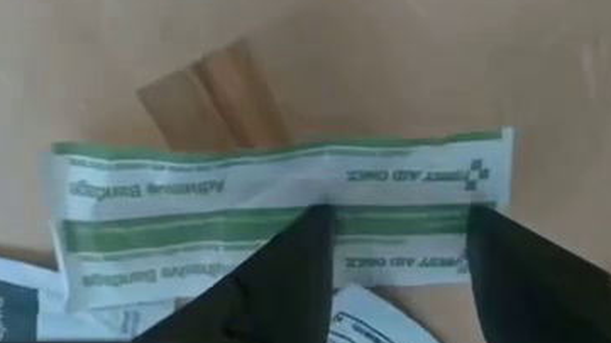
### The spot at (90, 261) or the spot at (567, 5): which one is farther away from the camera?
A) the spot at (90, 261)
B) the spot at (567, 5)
A)

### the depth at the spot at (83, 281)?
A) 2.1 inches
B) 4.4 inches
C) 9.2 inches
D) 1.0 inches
B)

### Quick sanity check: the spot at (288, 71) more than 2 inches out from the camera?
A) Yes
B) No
A)

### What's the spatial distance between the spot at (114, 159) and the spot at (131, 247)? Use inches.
0.7 inches

